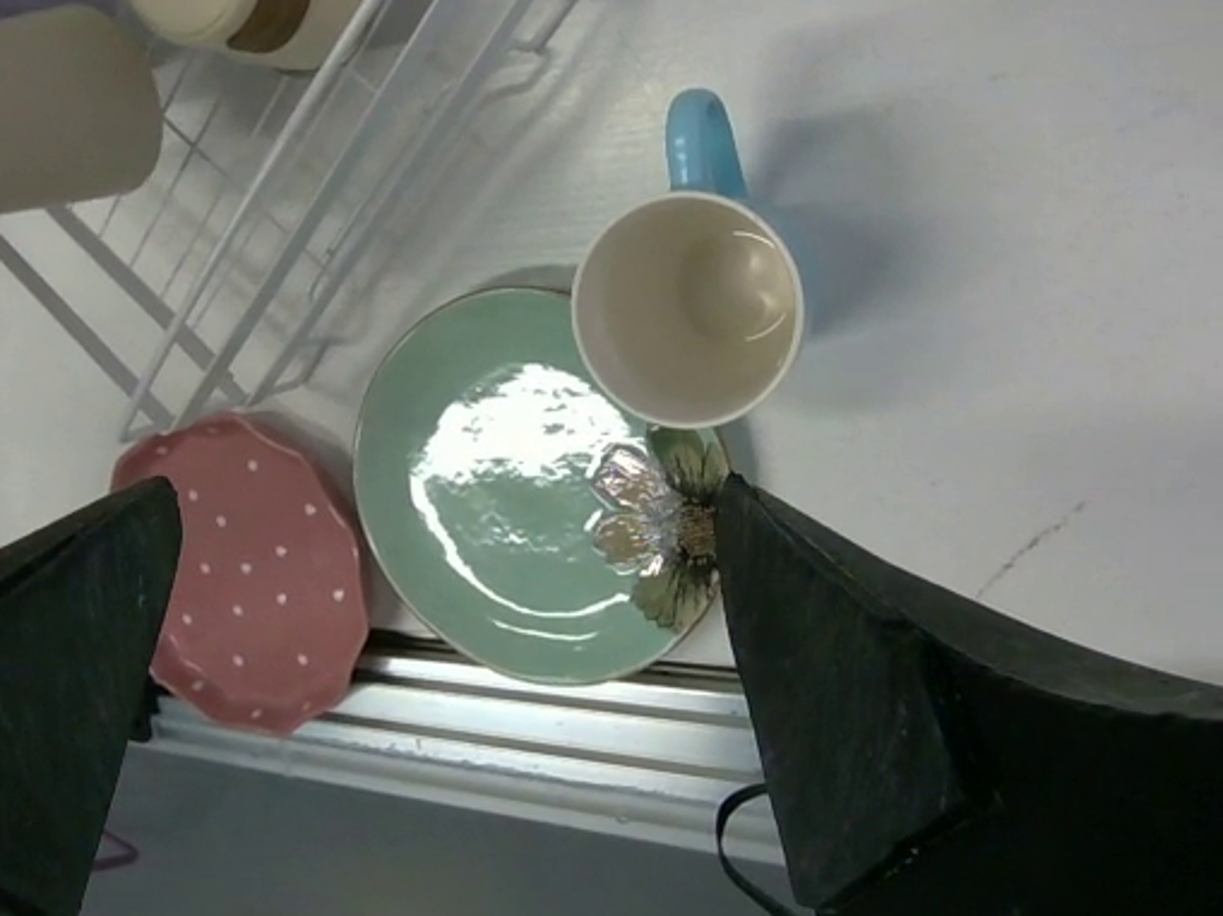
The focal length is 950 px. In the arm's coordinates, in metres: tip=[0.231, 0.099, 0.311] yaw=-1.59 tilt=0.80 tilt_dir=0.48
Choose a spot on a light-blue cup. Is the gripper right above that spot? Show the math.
Light-blue cup: at (688, 289)
Going straight down, the gripper lands at: (771, 314)
Error right in the picture ≈ -0.036 m
Error up in the picture ≈ 0.009 m
Picture right, in the arm's axes = (cos(yaw), sin(yaw)) = (cos(-1.59), sin(-1.59)) = (-0.019, -1.000)
Picture up, in the arm's axes = (-sin(yaw), cos(yaw)) = (1.000, -0.019)
Move = error right × picture right + error up × picture up = -0.036 × (-0.019, -1.000) + 0.009 × (1.000, -0.019) = (0.010, 0.036) m
Goal = tip + move = (0.231, 0.099) + (0.010, 0.036) = (0.241, 0.135) m
Length of the move = √(0.010² + 0.036²) = 0.037 m
Lined up (within 0.02 m)? 0.037 ≥ 0.02, so no
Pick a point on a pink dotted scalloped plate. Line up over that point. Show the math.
Pink dotted scalloped plate: at (267, 626)
Going straight down, the gripper lands at: (771, 314)
Error right in the picture ≈ -0.279 m
Error up in the picture ≈ -0.201 m
Picture right, in the arm's axes = (cos(yaw), sin(yaw)) = (cos(-1.59), sin(-1.59)) = (-0.019, -1.000)
Picture up, in the arm's axes = (-sin(yaw), cos(yaw)) = (1.000, -0.019)
Move = error right × picture right + error up × picture up = -0.279 × (-0.019, -1.000) + (-0.201) × (1.000, -0.019) = (-0.196, 0.283) m
Goal = tip + move = (0.231, 0.099) + (-0.196, 0.283) = (0.035, 0.382) m
Length of the move = √((-0.196)² + 0.283²) = 0.344 m
Lined up already (within 0.02 m)? 0.344 ≥ 0.02, so no
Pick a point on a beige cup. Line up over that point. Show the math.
Beige cup: at (49, 90)
Going straight down, the gripper lands at: (771, 314)
Error right in the picture ≈ -0.277 m
Error up in the picture ≈ 0.095 m
Picture right, in the arm's axes = (cos(yaw), sin(yaw)) = (cos(-1.59), sin(-1.59)) = (-0.019, -1.000)
Picture up, in the arm's axes = (-sin(yaw), cos(yaw)) = (1.000, -0.019)
Move = error right × picture right + error up × picture up = -0.277 × (-0.019, -1.000) + 0.095 × (1.000, -0.019) = (0.100, 0.275) m
Goal = tip + move = (0.231, 0.099) + (0.100, 0.275) = (0.331, 0.374) m
Length of the move = √(0.100² + 0.275²) = 0.293 m
Lined up already (within 0.02 m)? 0.293 ≥ 0.02, so no
